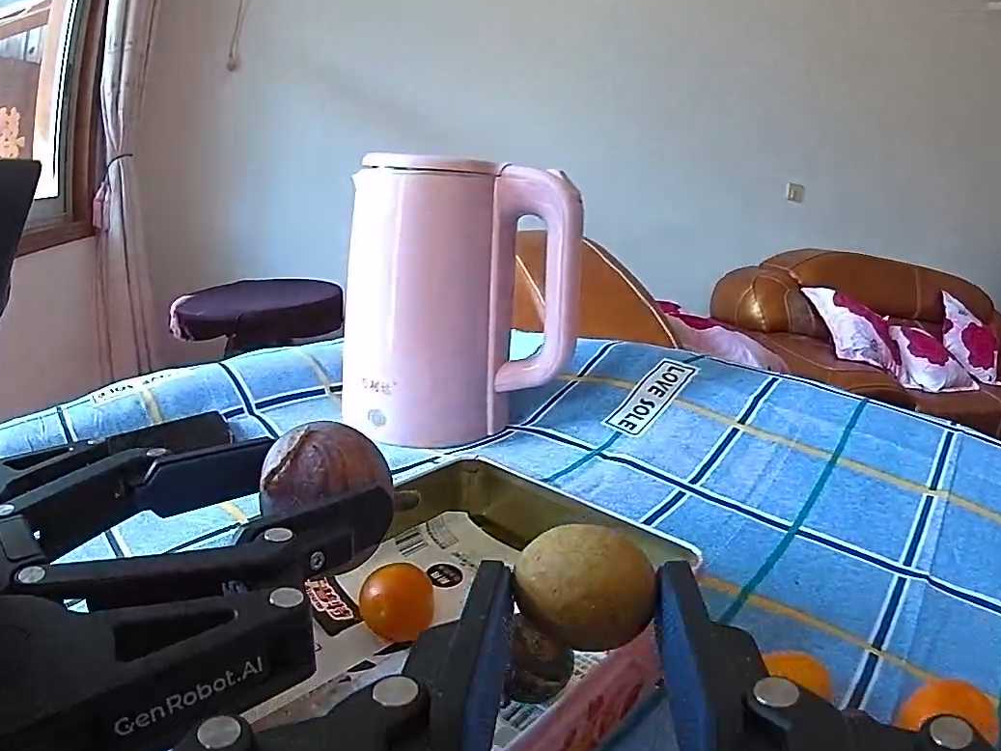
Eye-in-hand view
Input: Looking at the frame, which way is the blue checked cloth near 885,542 from the orange near 933,698, up or down?
Output: Up.
Input: Look at the yellow-green fruit near 584,580. Is the orange near 933,698 closer to the camera than that, or farther?
Output: Farther.
Input: Which way must the orange near 933,698 move to reach the yellow-green fruit near 584,580, left or right?
Output: Left.
